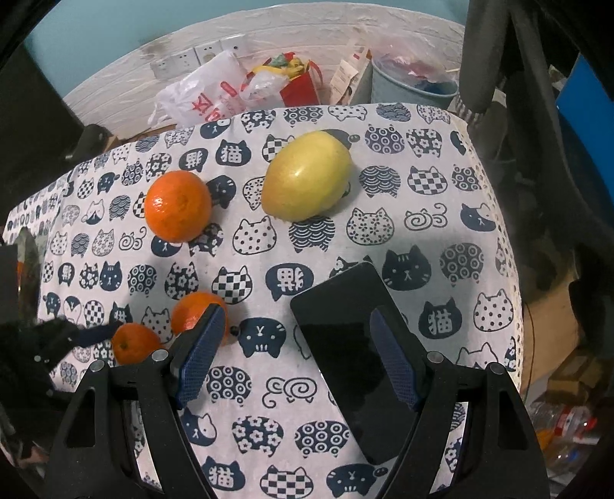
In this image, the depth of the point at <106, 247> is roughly 220 mm.
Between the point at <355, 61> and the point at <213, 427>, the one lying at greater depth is the point at <355, 61>.
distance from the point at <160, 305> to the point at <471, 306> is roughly 281 mm
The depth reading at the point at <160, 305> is 197 mm.
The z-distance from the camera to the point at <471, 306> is 154 mm.
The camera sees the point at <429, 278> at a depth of 170 mm.
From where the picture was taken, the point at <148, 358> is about 69 mm away.
